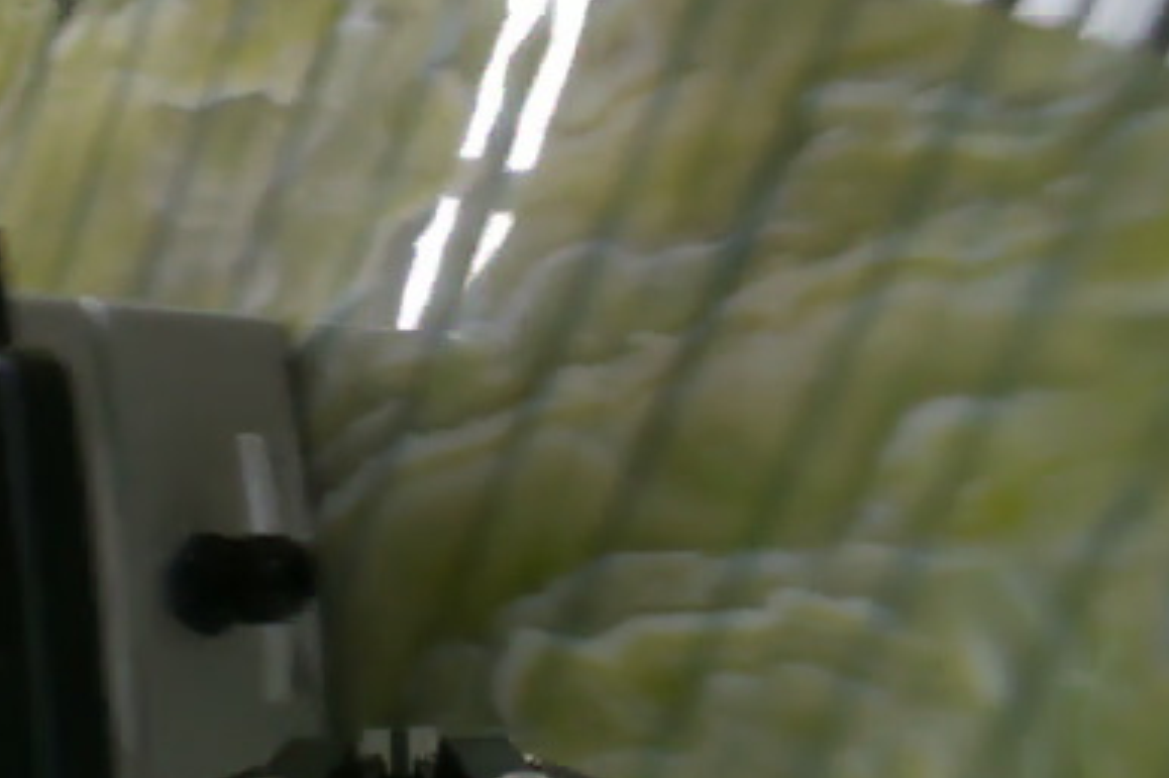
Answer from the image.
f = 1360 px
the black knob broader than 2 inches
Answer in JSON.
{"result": false}

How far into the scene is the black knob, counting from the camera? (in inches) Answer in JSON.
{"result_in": 15}

